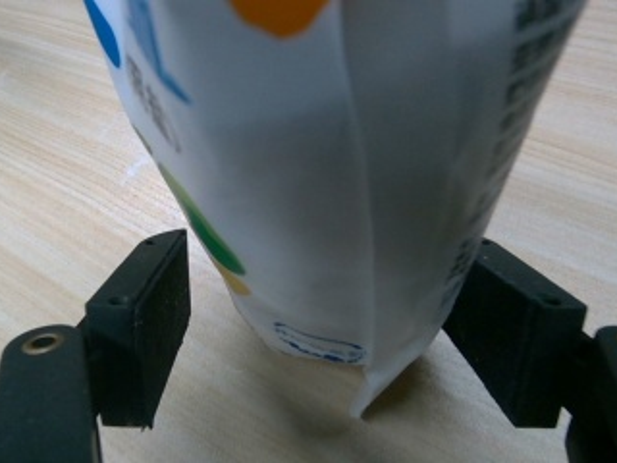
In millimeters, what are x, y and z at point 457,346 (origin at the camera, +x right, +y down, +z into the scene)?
(30, 23, 88)

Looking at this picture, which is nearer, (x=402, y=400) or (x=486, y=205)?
(x=486, y=205)

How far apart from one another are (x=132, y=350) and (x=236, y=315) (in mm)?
62

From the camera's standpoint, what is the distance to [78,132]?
0.572 feet

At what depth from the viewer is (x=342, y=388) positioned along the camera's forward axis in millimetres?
112

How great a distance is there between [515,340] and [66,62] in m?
0.232

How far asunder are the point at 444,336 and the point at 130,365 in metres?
0.086

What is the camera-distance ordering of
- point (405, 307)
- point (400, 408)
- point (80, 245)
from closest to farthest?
1. point (405, 307)
2. point (400, 408)
3. point (80, 245)

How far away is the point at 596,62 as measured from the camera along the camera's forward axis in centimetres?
18.1

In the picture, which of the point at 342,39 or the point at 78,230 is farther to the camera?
the point at 78,230

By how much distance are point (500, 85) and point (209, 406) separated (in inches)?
4.12

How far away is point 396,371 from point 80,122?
174mm

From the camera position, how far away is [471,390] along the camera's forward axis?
11.1cm

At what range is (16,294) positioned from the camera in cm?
13.1

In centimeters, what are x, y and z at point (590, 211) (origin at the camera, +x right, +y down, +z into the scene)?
(9.0, -0.7, 14.1)

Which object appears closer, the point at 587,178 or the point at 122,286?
the point at 122,286

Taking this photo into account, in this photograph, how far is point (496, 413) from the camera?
0.108 metres

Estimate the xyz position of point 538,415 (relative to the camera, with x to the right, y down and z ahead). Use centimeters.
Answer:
(3.8, 3.0, 7.2)

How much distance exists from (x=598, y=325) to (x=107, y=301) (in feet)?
0.409

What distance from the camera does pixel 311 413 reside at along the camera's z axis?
0.357 feet

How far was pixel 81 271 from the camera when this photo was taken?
0.135 metres

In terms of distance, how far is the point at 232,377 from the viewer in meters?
0.115

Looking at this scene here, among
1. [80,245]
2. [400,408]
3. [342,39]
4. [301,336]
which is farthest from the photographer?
[80,245]
